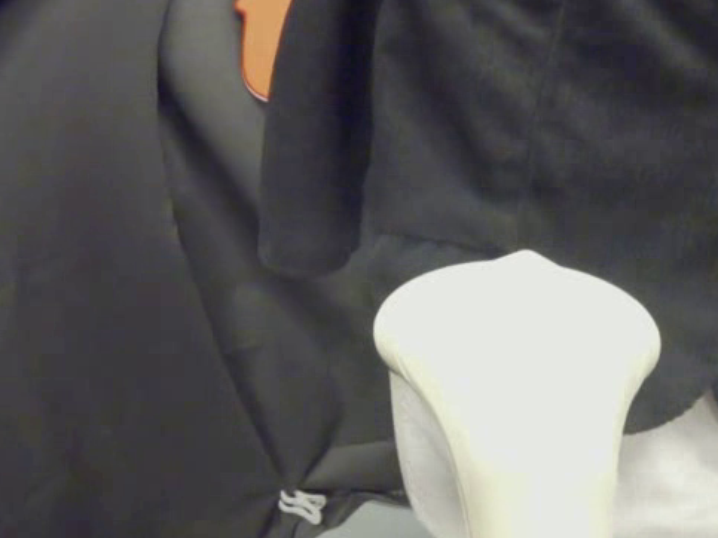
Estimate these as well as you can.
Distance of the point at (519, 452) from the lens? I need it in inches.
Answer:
3.9 inches
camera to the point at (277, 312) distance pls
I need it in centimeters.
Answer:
93.6 centimeters
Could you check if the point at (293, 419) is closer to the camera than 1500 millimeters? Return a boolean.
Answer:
True
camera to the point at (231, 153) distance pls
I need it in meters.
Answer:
0.812 meters
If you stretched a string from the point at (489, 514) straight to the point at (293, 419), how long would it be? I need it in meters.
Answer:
0.979 meters
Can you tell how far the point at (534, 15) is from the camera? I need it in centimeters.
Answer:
14.6 centimeters
